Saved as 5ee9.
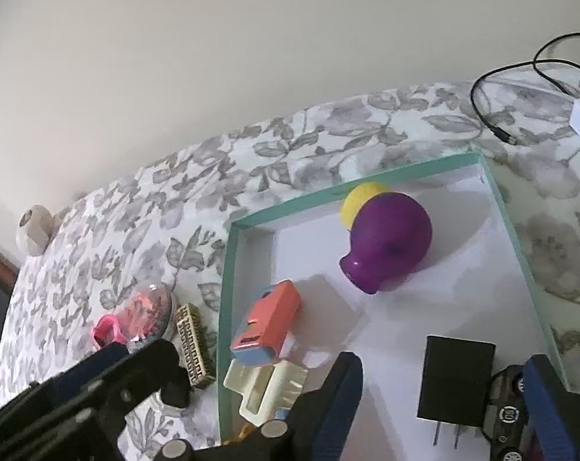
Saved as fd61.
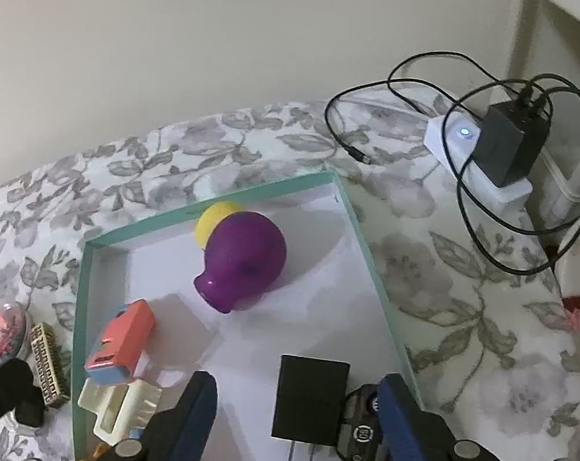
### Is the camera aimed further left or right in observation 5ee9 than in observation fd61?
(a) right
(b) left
b

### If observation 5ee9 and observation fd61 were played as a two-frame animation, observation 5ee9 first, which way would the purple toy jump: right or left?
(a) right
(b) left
b

